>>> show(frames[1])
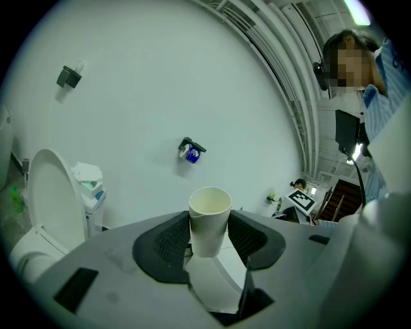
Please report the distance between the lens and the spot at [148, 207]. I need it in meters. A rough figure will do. 0.68
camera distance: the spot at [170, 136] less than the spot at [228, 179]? yes
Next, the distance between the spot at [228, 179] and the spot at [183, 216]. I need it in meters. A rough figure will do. 0.94
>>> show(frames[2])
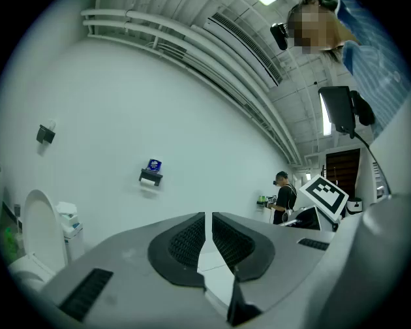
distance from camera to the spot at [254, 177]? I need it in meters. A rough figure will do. 1.57
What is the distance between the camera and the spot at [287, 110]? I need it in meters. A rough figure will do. 1.50
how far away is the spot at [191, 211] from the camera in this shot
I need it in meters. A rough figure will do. 0.91
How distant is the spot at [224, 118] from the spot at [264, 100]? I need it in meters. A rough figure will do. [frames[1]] 0.71
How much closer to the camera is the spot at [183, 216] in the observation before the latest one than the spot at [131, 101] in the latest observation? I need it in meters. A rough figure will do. 0.61
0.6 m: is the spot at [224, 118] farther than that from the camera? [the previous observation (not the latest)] yes
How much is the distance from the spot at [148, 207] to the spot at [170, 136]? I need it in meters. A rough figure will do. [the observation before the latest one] 0.59
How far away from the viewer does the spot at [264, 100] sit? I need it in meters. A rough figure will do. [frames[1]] 0.98
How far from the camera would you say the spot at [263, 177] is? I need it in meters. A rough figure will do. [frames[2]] 1.76
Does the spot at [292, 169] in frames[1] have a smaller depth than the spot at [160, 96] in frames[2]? no
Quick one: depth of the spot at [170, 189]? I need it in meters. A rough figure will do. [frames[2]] 0.84
